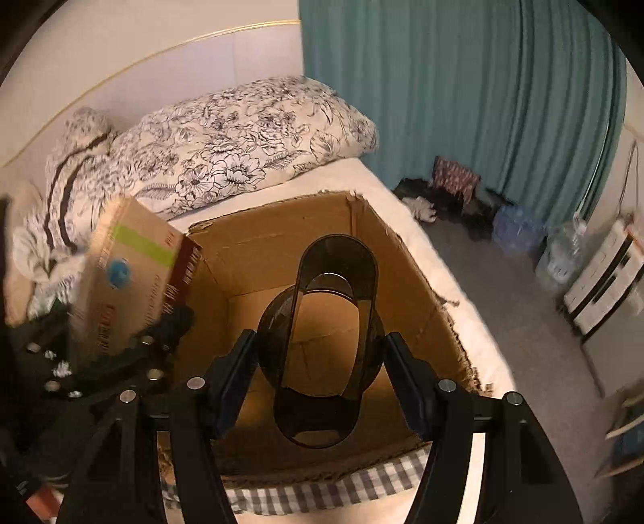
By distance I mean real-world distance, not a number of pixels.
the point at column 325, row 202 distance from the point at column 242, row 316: 20.3 cm
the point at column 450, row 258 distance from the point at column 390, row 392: 118.9 cm
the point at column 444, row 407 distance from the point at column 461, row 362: 9.2 cm
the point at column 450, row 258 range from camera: 125.2 cm
